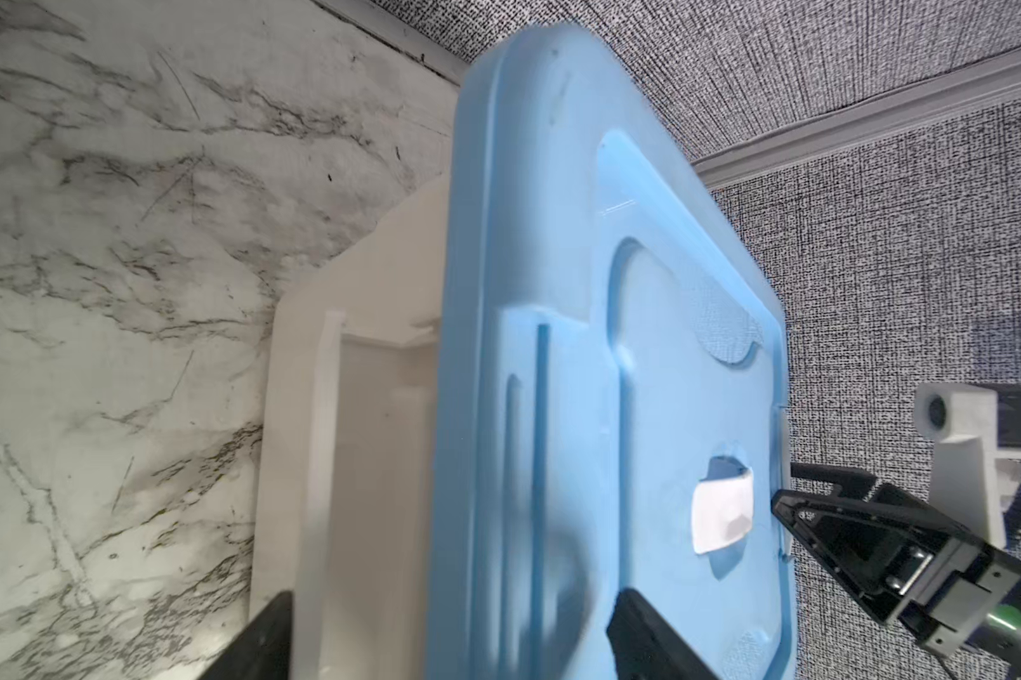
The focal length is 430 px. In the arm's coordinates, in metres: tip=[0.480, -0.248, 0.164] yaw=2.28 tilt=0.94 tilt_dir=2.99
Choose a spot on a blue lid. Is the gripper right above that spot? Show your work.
Blue lid: at (612, 369)
Going straight down, the gripper lands at: (452, 618)
Error right in the picture ≈ 0.034 m
Error up in the picture ≈ 0.052 m
Picture right, in the arm's axes = (cos(yaw), sin(yaw)) = (cos(2.28), sin(2.28)) = (-0.651, 0.759)
Picture up, in the arm's axes = (-sin(yaw), cos(yaw)) = (-0.759, -0.651)
Move = error right · picture right + error up · picture up = 0.034 · (-0.651, 0.759) + 0.052 · (-0.759, -0.651) = (-0.062, -0.008) m
Target = tip + move = (0.480, -0.248) + (-0.062, -0.008) = (0.418, -0.256) m
Length of the move = √((-0.062)² + (-0.008)²) = 0.063 m
Lined up (within 0.02 m)? 0.063 ≥ 0.02, so no
